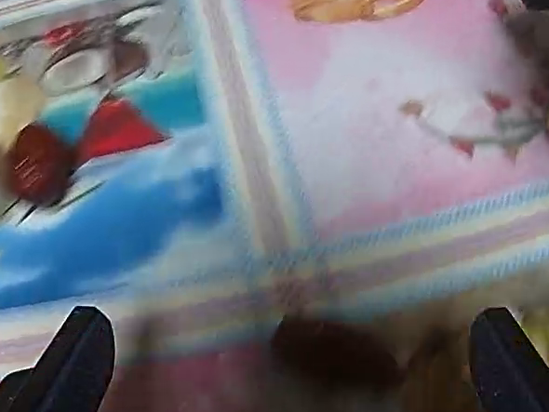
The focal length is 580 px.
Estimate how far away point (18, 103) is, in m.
0.189
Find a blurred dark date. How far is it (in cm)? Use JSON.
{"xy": [335, 351], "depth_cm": 14.0}
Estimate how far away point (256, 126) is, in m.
0.182
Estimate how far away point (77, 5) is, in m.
0.219
